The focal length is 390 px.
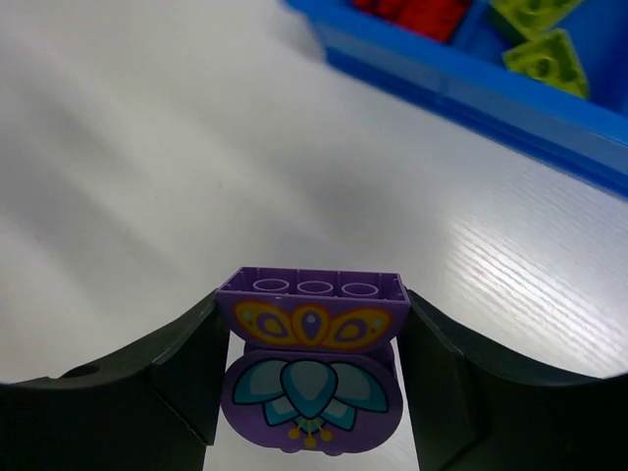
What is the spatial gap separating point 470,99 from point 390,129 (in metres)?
0.06

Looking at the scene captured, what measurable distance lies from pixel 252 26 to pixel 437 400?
0.925 ft

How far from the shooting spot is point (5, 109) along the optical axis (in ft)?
1.12

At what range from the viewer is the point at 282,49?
276 mm

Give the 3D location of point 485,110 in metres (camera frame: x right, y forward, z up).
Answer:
(0.093, 0.218, 0.074)

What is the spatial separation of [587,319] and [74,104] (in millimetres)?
415

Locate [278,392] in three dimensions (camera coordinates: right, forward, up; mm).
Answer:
(-14, 124, -49)

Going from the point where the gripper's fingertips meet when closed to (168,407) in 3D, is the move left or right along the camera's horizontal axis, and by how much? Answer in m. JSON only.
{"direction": "left", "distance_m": 0.030}

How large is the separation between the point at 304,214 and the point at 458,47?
5.55 inches

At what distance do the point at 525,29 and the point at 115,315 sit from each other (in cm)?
35.4

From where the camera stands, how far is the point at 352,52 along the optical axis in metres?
0.23

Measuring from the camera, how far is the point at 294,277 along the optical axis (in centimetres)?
13.8

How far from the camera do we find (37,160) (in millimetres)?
335

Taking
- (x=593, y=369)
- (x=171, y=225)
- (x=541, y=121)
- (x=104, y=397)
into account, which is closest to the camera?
(x=104, y=397)

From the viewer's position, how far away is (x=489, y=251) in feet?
0.80

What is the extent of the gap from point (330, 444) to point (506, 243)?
17.5 cm

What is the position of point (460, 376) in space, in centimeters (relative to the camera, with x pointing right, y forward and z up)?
(2.9, 8.0, -2.8)

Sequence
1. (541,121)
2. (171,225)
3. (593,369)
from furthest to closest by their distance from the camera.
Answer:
(171,225) → (593,369) → (541,121)

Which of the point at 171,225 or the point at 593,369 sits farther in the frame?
the point at 171,225

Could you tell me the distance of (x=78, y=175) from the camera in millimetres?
324

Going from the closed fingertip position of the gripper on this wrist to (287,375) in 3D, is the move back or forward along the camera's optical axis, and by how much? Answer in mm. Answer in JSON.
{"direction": "back", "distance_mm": 26}

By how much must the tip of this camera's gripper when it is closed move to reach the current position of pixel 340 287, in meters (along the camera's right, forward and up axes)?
(0.009, -0.013, 0.005)

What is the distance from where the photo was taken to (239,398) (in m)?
0.12

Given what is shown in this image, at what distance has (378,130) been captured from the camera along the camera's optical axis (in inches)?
10.25

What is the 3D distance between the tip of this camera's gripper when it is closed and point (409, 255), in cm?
12.5

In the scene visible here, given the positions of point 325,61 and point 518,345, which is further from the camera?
point 325,61
